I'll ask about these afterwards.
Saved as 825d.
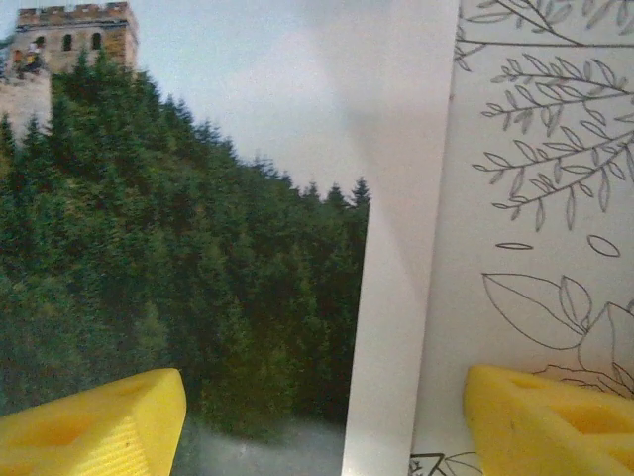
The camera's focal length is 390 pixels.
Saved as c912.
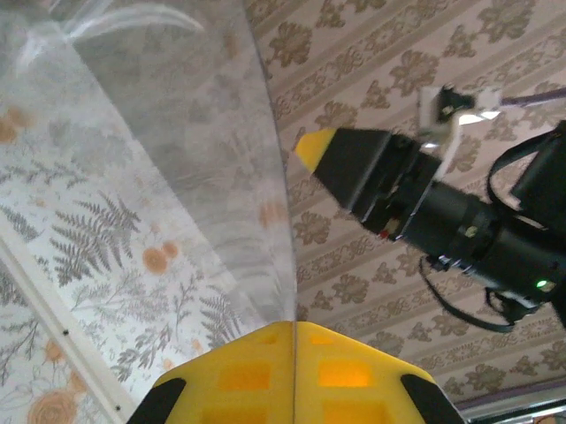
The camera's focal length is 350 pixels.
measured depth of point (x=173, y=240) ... 54 centimeters
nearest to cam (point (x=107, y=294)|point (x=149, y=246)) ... point (x=107, y=294)
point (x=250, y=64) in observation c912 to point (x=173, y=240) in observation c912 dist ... 31 centimeters
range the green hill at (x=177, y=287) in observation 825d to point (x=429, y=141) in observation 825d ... 8 centimeters
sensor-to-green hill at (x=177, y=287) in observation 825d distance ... 11 centimeters
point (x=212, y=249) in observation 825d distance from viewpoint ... 11 centimeters
